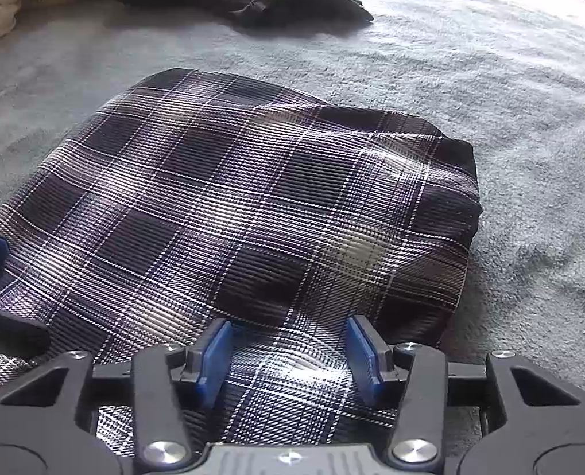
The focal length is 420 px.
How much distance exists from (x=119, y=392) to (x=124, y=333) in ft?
0.277

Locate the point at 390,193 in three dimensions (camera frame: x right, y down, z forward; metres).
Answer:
(0.043, -0.020, 0.185)

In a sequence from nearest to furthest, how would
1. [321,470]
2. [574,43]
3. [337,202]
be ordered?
[321,470]
[337,202]
[574,43]

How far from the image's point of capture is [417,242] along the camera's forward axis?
17.2 centimetres

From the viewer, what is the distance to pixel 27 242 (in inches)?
7.35

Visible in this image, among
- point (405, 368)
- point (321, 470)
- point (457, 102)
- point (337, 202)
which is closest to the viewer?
point (321, 470)

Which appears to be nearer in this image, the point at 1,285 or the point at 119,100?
the point at 1,285

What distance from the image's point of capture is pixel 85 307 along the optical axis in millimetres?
167

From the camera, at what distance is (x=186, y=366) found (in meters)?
0.094

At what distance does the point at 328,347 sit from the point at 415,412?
0.086 metres

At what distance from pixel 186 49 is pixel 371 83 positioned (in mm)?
173

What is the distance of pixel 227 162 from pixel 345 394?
0.415 feet

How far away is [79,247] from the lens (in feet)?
0.610

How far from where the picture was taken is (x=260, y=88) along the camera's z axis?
0.796 ft

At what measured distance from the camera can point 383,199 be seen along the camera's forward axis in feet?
0.601

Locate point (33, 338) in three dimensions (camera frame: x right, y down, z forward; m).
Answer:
(-0.104, 0.041, 0.145)

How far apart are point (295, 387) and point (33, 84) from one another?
1.183 ft

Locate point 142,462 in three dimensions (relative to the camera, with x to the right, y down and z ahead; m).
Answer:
(-0.023, 0.035, 0.057)

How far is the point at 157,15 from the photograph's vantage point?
41.8cm

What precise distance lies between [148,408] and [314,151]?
6.23 inches

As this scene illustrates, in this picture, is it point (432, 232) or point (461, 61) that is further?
point (461, 61)

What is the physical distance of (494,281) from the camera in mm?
203

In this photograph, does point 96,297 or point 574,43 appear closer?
point 96,297
